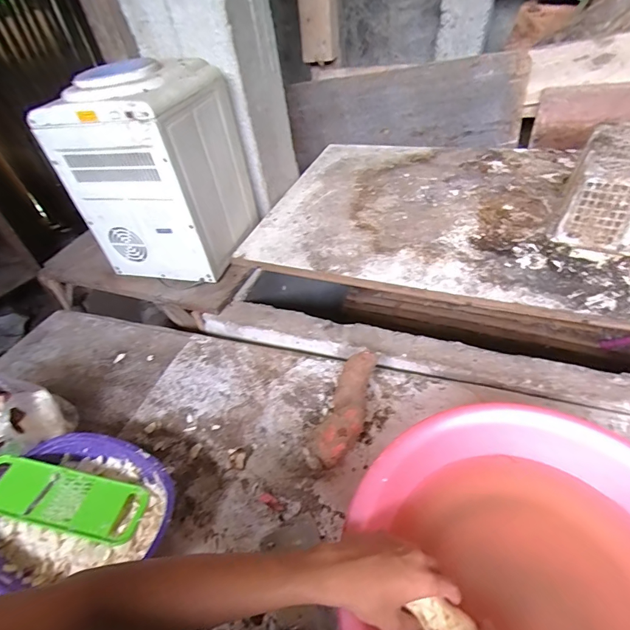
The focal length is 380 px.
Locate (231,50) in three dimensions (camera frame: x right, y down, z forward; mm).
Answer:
(-196, -620, 902)

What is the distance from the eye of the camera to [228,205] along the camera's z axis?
1004 mm

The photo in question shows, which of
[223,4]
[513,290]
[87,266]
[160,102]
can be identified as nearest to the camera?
[160,102]

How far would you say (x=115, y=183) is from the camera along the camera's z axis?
818 millimetres

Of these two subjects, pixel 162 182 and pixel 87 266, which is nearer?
pixel 162 182

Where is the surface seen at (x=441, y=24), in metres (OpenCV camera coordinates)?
(0.728, -1.679, 2.217)

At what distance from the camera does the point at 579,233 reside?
85.5 centimetres

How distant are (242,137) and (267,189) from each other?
159mm

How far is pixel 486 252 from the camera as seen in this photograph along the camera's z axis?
898mm

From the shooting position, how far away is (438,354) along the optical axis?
732 mm

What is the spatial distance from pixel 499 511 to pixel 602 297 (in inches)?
19.70

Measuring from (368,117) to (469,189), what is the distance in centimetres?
49.0

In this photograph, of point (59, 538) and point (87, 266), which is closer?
point (59, 538)

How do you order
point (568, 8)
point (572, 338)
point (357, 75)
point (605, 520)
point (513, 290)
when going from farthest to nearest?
point (568, 8) > point (572, 338) > point (357, 75) > point (513, 290) > point (605, 520)

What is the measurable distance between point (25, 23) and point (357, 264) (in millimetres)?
1656

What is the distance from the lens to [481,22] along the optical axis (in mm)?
2154

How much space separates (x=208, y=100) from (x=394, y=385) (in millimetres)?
744

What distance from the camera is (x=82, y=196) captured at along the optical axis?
2.852 feet

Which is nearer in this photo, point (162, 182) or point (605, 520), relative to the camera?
point (605, 520)

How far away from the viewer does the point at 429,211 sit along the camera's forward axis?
3.474 feet

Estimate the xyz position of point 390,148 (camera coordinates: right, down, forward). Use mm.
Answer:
(271, -596, 1377)

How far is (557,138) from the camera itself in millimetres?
1226
